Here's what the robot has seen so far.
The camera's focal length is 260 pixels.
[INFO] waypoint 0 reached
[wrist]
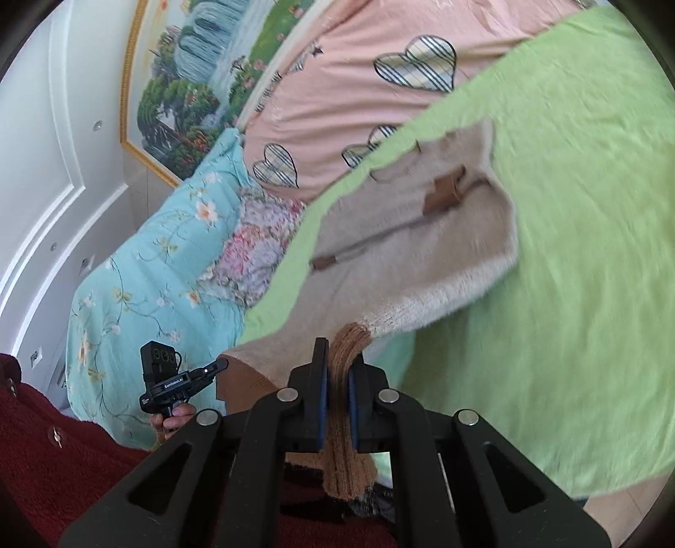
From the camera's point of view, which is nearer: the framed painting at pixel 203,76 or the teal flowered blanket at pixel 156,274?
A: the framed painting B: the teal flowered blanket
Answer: B
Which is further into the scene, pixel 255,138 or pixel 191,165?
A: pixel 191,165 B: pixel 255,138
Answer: A
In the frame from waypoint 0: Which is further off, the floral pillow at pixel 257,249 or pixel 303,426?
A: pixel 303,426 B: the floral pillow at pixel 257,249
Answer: B
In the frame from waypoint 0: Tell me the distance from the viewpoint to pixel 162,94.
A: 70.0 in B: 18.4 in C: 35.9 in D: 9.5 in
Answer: C
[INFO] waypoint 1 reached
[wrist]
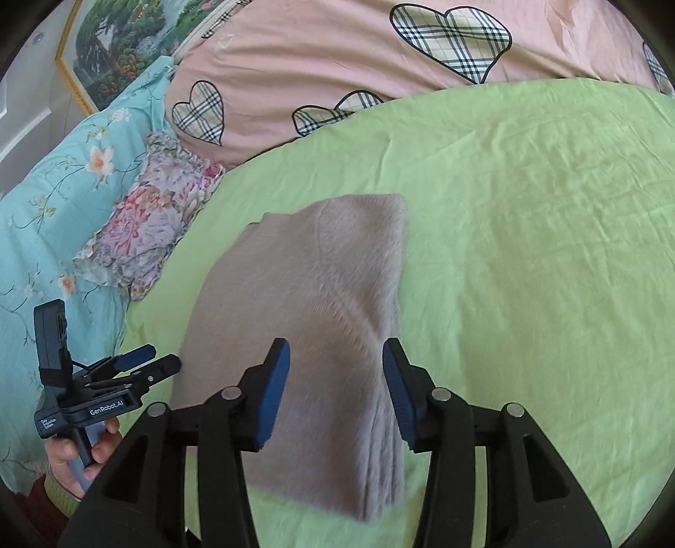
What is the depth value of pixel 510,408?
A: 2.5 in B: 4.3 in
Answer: A
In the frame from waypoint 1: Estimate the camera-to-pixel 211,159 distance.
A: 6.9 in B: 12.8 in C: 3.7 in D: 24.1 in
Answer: D
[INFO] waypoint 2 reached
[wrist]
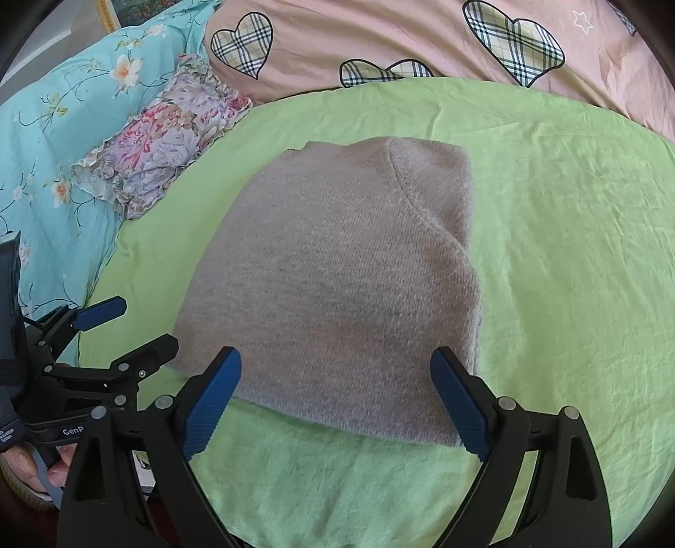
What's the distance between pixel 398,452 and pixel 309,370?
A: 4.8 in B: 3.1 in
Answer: B
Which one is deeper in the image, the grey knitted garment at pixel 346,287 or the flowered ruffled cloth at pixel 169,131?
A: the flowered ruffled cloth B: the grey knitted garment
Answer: A
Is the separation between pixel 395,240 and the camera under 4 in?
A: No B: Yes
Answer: A
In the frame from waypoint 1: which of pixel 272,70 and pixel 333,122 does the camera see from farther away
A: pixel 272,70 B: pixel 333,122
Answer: B
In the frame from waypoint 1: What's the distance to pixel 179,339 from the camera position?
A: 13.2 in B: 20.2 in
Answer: A
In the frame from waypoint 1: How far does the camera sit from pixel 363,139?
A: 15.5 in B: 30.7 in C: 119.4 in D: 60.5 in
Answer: A
